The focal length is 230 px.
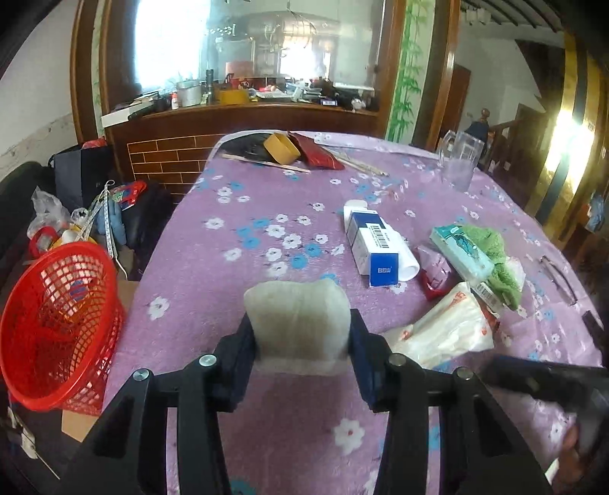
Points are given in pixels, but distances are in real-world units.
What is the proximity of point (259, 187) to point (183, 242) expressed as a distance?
6.61 inches

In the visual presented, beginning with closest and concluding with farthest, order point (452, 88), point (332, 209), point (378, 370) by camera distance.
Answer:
point (378, 370) < point (332, 209) < point (452, 88)

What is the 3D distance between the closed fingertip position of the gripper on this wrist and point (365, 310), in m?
0.103

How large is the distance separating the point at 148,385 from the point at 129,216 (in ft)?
2.852

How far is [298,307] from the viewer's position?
9.5cm

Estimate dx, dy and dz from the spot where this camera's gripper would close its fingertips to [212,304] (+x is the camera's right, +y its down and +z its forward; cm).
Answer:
(-8.3, 1.2, 7.1)

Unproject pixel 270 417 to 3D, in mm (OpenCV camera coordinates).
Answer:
(-23, 116, 136)

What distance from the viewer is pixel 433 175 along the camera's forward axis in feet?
1.711

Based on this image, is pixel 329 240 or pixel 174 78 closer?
pixel 329 240

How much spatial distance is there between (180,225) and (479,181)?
80.5 cm

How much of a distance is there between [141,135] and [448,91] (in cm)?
131.1

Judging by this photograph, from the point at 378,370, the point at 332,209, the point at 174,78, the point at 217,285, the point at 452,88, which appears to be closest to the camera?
the point at 378,370

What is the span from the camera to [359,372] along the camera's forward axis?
0.273 ft

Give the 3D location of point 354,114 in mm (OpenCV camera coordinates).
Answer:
(187, -509, 727)

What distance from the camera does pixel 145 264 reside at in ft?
2.247

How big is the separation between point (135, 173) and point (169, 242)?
94.3cm

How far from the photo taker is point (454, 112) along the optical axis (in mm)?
3391

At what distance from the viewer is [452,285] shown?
8.44 inches

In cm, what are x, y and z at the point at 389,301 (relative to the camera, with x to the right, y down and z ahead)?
(8.8, 4.8, 22.3)

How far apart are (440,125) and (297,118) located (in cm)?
61.7

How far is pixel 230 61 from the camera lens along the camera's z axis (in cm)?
68.3

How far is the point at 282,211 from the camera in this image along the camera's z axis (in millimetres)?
325

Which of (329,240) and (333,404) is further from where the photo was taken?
(329,240)

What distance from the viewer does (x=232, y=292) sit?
0.704 ft

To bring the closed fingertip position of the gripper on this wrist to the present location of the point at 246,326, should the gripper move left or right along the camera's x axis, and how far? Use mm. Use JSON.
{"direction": "left", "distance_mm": 24}

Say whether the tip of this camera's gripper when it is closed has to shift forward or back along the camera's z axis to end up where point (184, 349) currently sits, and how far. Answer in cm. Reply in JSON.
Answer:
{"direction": "forward", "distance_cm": 3.3}

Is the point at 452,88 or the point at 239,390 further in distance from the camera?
the point at 452,88
